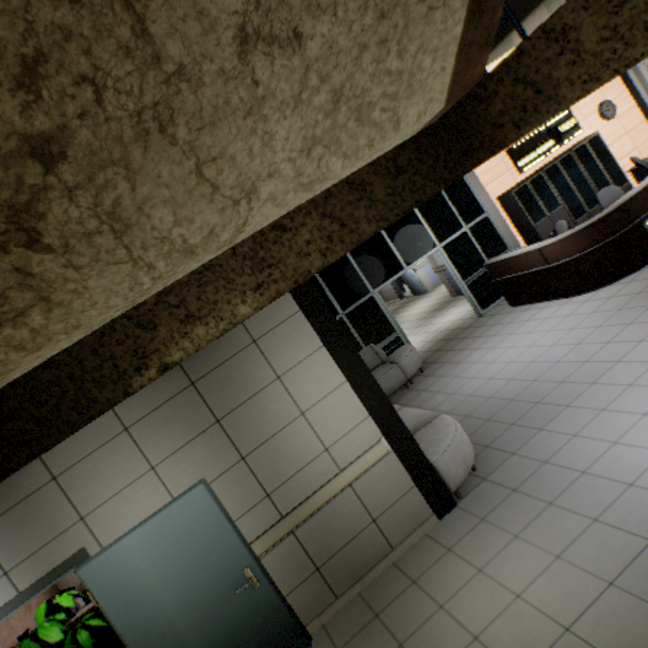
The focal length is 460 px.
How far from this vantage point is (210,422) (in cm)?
490

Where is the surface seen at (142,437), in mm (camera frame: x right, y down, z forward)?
(-1901, 1179, 4664)

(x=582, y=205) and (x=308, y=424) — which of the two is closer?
(x=308, y=424)

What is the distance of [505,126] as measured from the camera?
2.06 m

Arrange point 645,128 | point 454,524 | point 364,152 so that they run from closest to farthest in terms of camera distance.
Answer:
1. point 364,152
2. point 454,524
3. point 645,128

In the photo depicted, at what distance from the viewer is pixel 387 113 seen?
1.85 m

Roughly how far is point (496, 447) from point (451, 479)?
1.01 m

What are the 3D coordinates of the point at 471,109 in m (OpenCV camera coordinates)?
(0.64, -0.96, 2.14)

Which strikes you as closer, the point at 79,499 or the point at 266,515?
the point at 79,499

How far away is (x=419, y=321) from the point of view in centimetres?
1541

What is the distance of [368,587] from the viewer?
522 centimetres

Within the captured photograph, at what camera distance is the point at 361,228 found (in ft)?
7.13

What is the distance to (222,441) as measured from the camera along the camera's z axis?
4.92 meters

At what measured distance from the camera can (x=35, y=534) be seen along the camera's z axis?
4.27 m

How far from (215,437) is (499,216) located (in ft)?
33.3

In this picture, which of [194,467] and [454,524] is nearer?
[194,467]

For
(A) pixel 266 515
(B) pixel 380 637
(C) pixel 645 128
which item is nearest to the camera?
(B) pixel 380 637

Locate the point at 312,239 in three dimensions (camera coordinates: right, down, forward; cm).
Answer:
(-6, -38, 209)

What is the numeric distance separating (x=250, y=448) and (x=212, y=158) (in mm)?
4080

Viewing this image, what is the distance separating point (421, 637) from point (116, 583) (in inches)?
113

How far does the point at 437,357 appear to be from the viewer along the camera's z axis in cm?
1108

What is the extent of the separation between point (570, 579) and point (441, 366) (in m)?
6.45

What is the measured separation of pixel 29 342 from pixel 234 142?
36.9 inches
